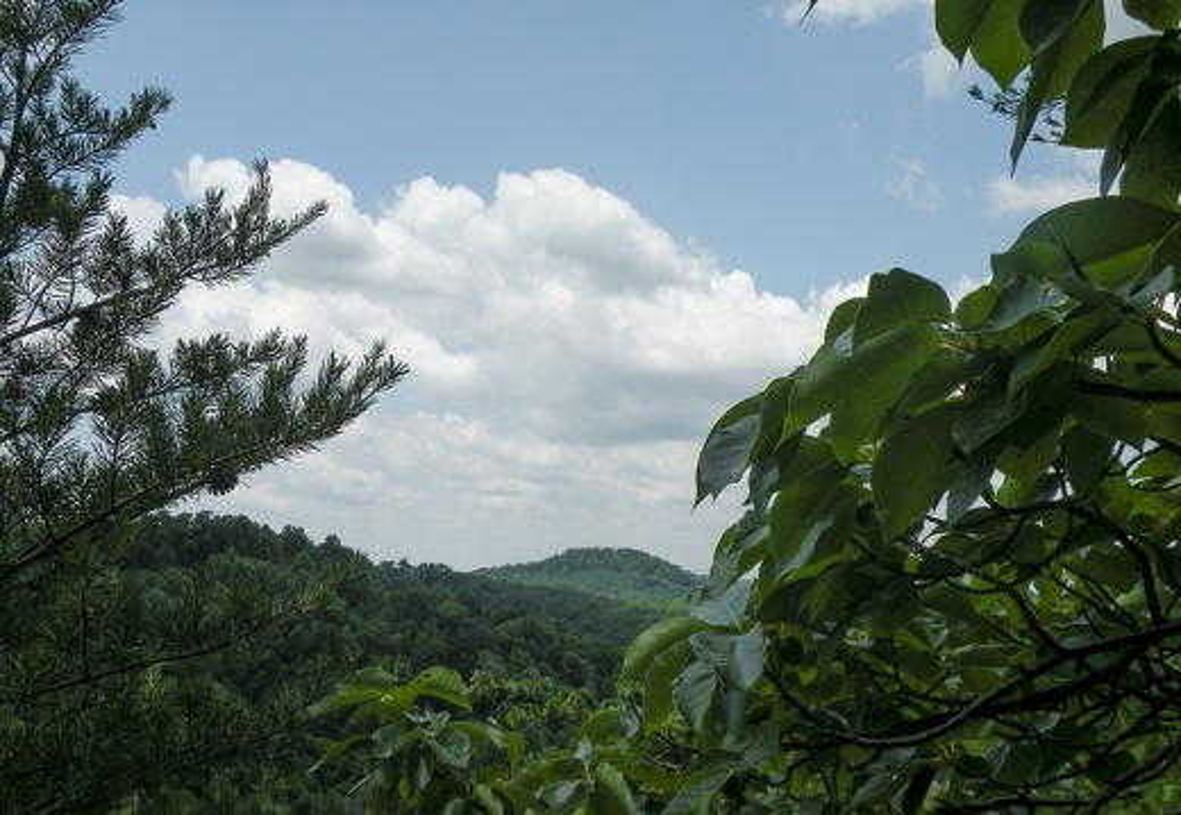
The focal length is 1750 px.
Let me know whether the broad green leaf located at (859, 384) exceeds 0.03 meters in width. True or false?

true

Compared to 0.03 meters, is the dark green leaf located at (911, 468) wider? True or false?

true

